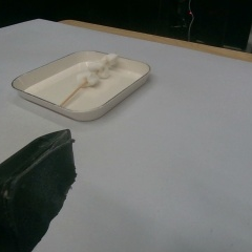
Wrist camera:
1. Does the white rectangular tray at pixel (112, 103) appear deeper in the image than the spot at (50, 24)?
no
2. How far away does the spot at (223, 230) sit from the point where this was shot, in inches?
roughly 6.2 in
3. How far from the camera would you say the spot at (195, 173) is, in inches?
roughly 7.8 in
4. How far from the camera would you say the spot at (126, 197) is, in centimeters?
roughly 18.9 cm
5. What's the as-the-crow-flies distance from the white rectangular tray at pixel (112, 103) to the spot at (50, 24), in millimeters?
roughly 450 mm
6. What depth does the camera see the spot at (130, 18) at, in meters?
roughly 1.492 m
